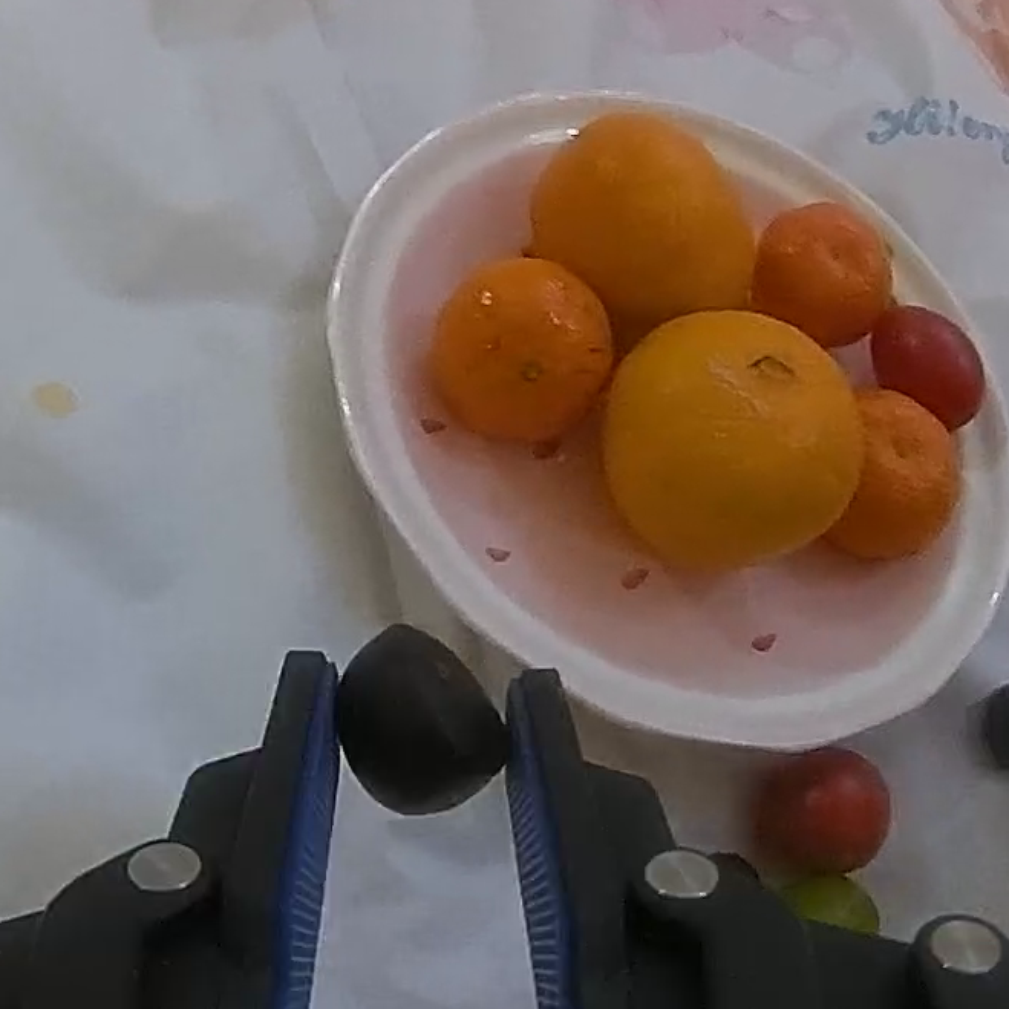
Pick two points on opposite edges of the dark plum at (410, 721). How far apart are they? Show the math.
Physical size ~ 2.6 cm
Edges: (358, 651), (469, 800)
Apparent size = sqrt((469 - 358)**2 + (800 - 651)**2) = 186 px
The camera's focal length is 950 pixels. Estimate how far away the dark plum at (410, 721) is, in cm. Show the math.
Distance = focal length * physical size / apparent size = 950 * 2.6 / 186 = 13.3 cm
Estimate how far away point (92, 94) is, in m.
0.250
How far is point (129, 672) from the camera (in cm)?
19.1
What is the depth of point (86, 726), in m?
0.182
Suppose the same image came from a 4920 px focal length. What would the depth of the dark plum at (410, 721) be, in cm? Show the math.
Distance = focal length * physical size / apparent size = 4920 * 2.6 / 186 = 68.8 cm
